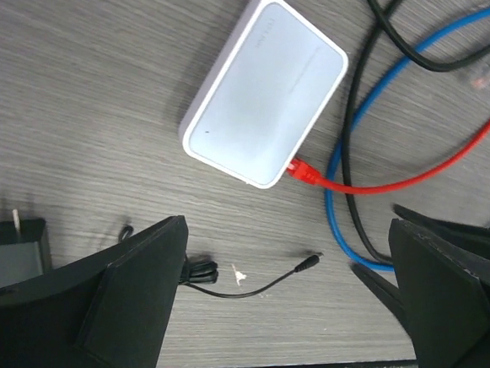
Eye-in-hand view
How far is the plug at (3, 246) in front of your fingers, counting only the direction they point? [centimetres] Leave out the unit. Answer: 1.3
Is the plug at (3, 246) leftward or rightward of the gripper? Answer: left
